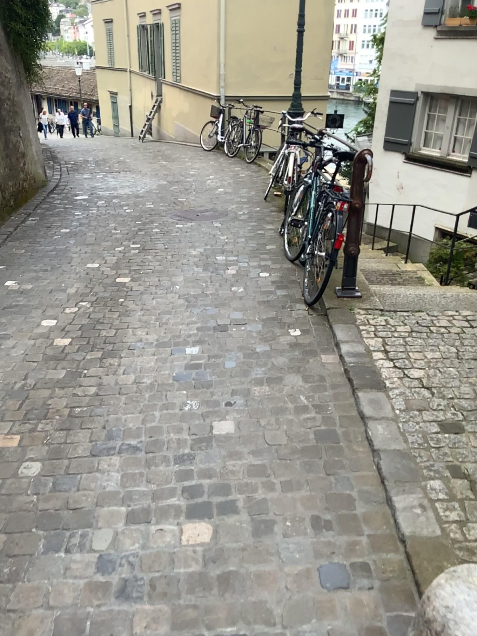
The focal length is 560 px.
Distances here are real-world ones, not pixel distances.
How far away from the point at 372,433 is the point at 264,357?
2.92 feet

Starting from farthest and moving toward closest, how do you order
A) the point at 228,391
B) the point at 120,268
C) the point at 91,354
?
the point at 120,268
the point at 91,354
the point at 228,391

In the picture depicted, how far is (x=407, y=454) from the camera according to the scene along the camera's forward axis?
87.1 inches

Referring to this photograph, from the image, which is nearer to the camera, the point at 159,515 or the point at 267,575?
the point at 267,575

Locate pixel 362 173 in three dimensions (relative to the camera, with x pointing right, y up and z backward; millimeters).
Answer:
(766, 896, -3439)

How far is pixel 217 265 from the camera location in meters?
4.67

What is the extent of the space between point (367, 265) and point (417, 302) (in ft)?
3.44

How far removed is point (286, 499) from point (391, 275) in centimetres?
275

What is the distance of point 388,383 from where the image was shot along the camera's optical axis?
271 cm

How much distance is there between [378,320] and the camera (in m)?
3.41

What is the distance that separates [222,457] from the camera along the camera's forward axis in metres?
2.27

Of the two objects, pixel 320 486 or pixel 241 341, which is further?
pixel 241 341

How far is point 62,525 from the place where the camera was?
76.2 inches

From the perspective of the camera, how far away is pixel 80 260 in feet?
16.0

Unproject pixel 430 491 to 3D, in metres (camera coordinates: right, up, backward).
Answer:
(0.69, -0.62, -2.01)

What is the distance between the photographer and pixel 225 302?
12.7ft

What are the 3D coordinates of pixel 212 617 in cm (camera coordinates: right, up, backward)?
(-7, -85, -160)

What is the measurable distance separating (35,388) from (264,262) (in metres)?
2.43

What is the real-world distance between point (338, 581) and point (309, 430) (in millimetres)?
791

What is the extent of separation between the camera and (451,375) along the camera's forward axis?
9.05ft

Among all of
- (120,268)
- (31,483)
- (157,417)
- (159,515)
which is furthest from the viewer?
(120,268)

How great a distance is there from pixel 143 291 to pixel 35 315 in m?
0.77

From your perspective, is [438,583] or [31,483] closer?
[438,583]
